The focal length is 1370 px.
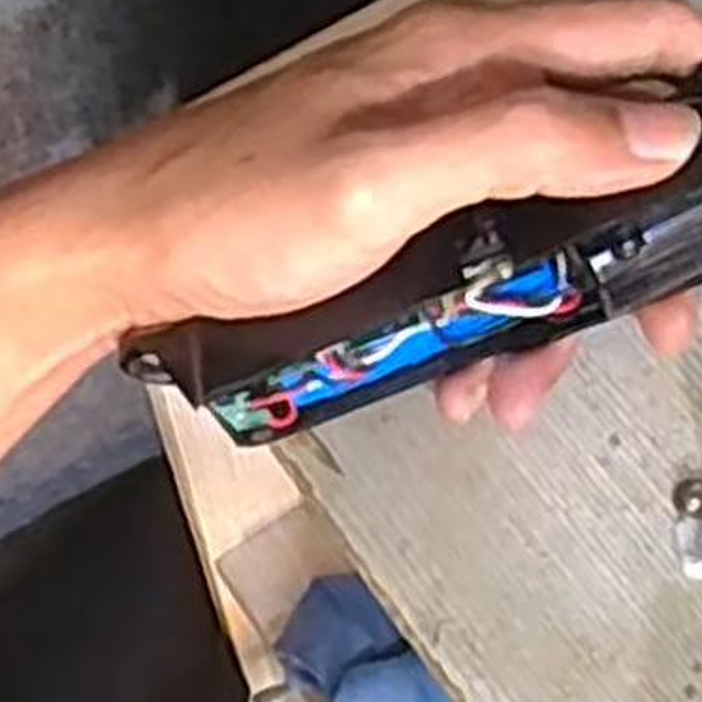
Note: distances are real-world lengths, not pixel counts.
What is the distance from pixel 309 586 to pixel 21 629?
157 millimetres

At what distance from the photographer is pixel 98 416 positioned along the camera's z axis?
2.326 feet

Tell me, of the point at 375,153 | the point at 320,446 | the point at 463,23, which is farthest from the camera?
the point at 320,446

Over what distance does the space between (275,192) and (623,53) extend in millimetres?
83

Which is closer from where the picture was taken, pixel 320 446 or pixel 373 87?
pixel 373 87

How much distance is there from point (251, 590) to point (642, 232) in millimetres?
341

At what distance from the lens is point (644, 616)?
0.309m

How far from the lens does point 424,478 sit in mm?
327

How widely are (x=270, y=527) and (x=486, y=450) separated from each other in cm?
28.3

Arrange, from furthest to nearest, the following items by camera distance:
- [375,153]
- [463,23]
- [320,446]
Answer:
[320,446] → [463,23] → [375,153]

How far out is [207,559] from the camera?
59.3 centimetres

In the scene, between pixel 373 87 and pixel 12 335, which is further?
pixel 12 335

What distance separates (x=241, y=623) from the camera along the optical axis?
741 millimetres

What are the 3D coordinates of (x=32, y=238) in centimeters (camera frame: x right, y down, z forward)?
(-7.0, -2.5, 30.2)

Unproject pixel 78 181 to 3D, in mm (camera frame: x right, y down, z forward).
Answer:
(-60, -37, 303)

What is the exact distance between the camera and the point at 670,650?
305mm

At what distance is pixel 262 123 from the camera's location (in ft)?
0.935

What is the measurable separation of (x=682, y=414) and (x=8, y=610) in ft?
1.440

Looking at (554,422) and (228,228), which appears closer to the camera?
(228,228)

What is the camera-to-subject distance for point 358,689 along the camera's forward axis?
56.1cm

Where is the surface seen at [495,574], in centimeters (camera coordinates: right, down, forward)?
(3.3, 5.2, 31.5)

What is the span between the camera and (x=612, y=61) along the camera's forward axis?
296mm
